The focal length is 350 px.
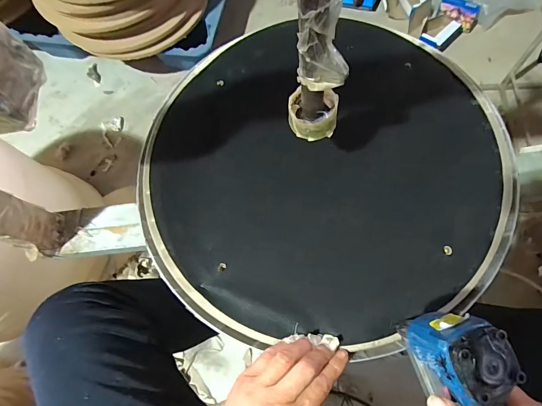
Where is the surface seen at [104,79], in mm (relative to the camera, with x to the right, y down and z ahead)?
(-604, -451, 1317)

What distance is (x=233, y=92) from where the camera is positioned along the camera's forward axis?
1.658ft

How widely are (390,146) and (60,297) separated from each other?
47.0 centimetres

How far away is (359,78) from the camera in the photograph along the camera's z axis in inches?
19.00

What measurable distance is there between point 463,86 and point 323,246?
29.5 cm

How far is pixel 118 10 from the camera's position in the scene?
102.7cm

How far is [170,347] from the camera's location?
0.491 metres

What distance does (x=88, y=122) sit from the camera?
125.3 cm

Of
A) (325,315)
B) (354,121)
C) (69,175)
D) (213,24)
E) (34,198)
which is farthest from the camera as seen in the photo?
(213,24)

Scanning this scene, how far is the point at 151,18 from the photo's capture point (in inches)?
43.29

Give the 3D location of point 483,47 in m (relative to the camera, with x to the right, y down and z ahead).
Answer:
(0.730, -0.533, 1.171)

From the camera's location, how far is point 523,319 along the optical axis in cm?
46.2

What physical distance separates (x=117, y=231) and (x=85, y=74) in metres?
0.924

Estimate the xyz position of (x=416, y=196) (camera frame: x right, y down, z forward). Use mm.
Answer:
(184, -8, 432)

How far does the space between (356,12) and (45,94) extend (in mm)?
1099

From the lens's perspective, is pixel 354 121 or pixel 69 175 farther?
pixel 69 175

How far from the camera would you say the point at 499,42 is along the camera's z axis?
114.6 centimetres

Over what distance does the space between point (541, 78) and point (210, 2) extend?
108.9cm

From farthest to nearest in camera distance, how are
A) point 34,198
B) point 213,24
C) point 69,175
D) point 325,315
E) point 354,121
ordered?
point 213,24, point 69,175, point 34,198, point 354,121, point 325,315

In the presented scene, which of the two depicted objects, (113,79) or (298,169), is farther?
(113,79)

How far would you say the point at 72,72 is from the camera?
126.9 centimetres

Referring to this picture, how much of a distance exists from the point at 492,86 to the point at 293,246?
3.360ft

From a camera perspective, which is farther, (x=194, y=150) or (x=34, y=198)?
(x=34, y=198)
